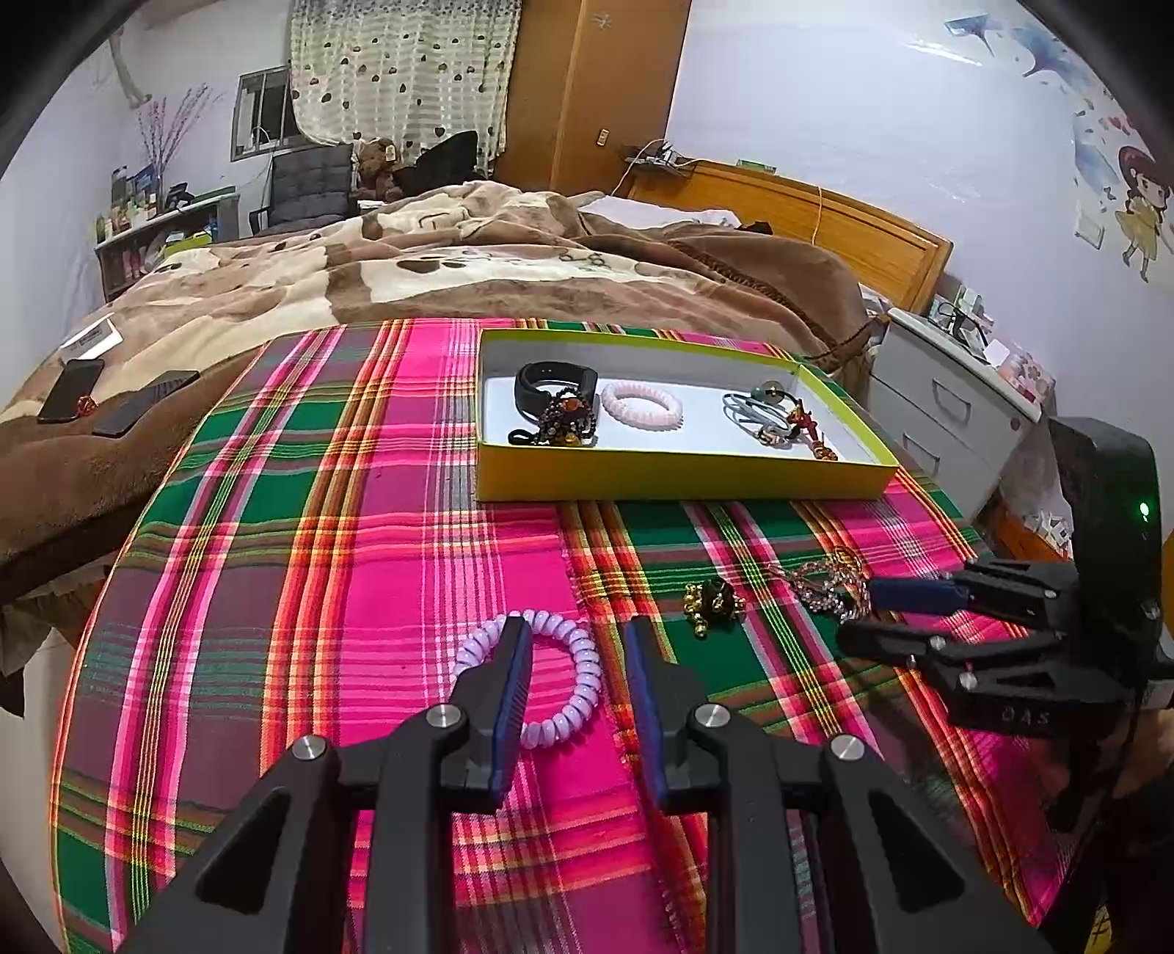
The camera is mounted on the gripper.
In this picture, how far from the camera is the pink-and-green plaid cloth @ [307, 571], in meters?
Roughly 0.169 m.

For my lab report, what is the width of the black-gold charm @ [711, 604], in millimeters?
Roughly 23 mm.

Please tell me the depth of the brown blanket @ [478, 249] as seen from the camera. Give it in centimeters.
Roughly 89.0 cm.

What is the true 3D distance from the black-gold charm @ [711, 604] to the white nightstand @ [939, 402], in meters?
Roughly 0.909 m.

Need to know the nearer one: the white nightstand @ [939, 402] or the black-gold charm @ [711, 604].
The black-gold charm.

